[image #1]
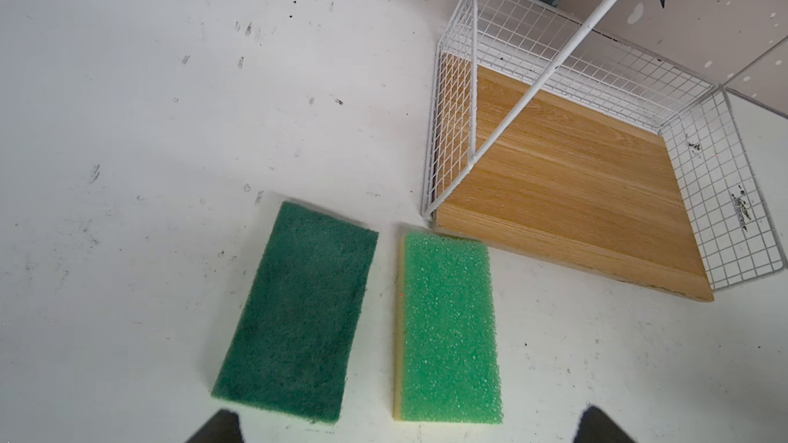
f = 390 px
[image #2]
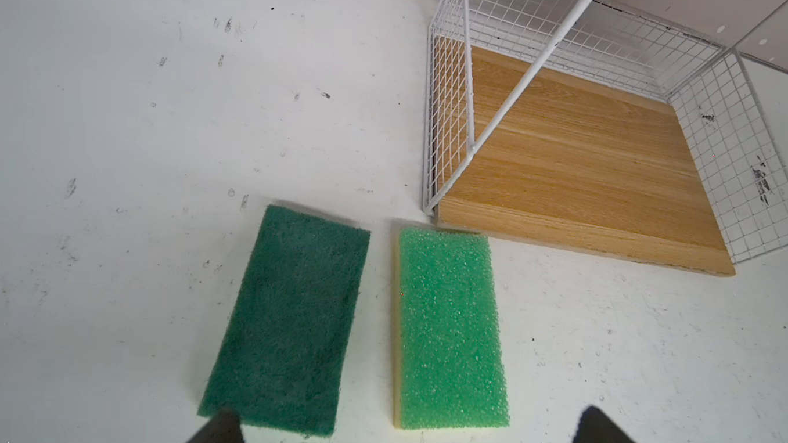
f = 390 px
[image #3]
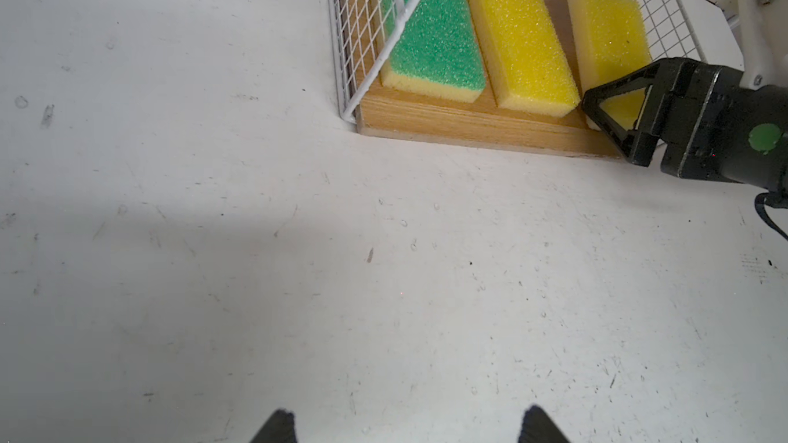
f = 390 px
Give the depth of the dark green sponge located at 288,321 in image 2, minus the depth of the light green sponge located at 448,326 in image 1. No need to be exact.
-42 mm
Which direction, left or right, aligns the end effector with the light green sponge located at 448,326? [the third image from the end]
Right
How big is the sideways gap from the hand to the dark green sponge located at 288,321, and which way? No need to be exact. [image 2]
Left by 65 mm
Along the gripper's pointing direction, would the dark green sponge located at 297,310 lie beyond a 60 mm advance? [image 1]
Yes
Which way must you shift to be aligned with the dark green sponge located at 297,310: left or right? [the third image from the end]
Left
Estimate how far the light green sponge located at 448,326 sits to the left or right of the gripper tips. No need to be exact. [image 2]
Right by 29 mm
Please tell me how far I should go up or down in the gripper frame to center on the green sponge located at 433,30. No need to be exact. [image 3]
Up by 66 mm
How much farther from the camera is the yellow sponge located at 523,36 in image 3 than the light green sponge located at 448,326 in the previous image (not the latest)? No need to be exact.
52 mm
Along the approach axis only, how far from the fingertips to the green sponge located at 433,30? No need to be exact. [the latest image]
215 mm
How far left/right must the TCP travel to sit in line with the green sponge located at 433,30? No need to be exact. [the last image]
Right by 21 mm
